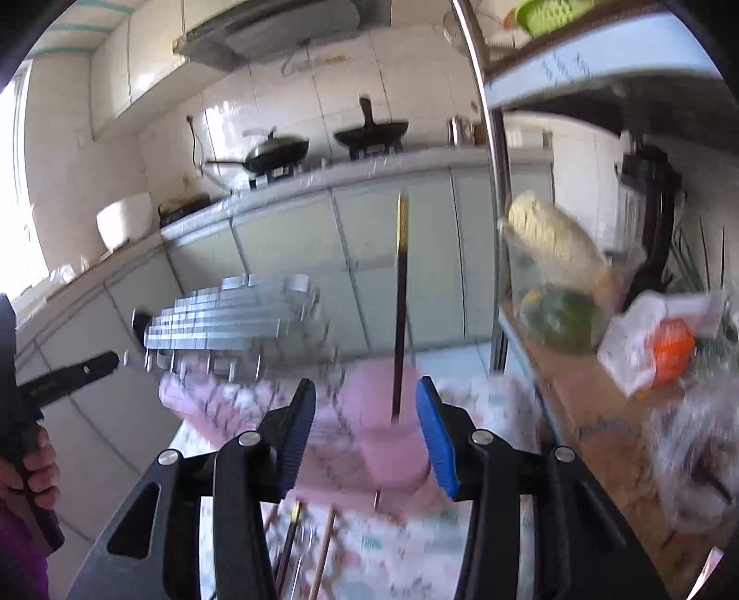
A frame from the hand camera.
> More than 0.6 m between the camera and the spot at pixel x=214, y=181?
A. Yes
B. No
A. Yes
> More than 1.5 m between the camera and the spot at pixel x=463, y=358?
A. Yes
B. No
B. No
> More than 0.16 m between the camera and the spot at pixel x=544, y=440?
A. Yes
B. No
A. Yes
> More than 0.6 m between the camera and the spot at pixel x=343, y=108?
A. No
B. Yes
B. Yes
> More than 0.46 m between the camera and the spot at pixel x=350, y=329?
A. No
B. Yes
B. Yes
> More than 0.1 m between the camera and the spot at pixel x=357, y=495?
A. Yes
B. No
A. Yes
